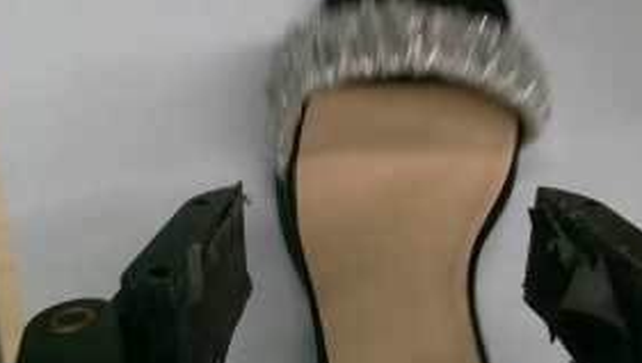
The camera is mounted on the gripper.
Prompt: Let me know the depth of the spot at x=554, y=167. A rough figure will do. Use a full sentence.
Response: The spot at x=554, y=167 sits 193 mm from the camera.

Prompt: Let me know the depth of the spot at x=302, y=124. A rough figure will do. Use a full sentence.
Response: The spot at x=302, y=124 sits 171 mm from the camera.

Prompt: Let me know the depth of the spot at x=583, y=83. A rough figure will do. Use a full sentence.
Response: The spot at x=583, y=83 sits 205 mm from the camera.

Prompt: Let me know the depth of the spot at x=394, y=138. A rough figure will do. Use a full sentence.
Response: The spot at x=394, y=138 sits 173 mm from the camera.

